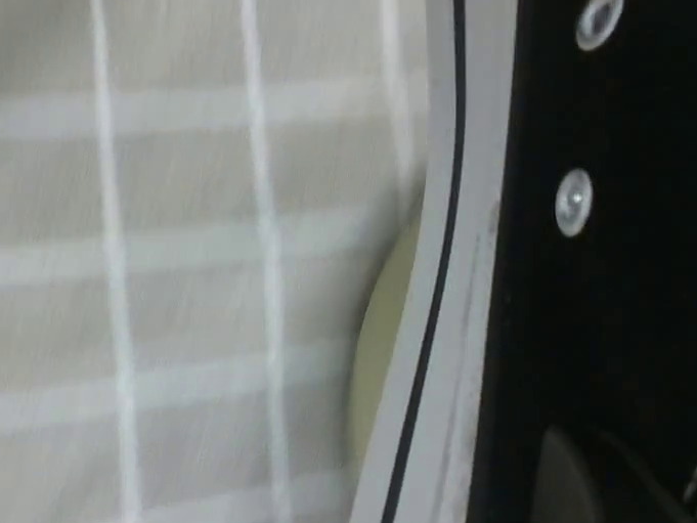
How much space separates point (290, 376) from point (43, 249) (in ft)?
0.292

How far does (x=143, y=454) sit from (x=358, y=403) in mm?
70

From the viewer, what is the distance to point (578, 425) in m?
0.115

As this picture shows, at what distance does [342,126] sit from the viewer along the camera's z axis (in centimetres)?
30.9

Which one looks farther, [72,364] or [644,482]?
[72,364]

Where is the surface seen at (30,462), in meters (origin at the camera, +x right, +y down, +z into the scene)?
(-0.094, 0.059, 0.265)

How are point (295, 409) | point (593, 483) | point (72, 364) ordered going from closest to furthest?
point (593, 483) < point (72, 364) < point (295, 409)

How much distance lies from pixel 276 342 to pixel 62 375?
0.069m

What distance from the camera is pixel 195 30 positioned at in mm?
287

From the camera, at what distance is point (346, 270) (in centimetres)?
30.9

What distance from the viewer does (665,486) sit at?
10.3cm

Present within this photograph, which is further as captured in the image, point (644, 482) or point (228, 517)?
point (228, 517)

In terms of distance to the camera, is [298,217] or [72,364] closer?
[72,364]

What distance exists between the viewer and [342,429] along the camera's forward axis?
0.308 metres

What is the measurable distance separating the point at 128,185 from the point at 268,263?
0.052 metres

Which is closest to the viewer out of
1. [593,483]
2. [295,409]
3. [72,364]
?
[593,483]

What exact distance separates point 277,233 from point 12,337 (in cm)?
8.9

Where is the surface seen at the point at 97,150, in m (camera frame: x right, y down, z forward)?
(-0.076, -0.034, 0.274)

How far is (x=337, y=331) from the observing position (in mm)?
307

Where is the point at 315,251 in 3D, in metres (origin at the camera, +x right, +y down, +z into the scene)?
(-0.011, -0.003, 0.305)

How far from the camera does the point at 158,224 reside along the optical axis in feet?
0.926

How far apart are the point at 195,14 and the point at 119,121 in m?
0.042

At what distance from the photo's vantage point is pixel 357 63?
1.019 ft
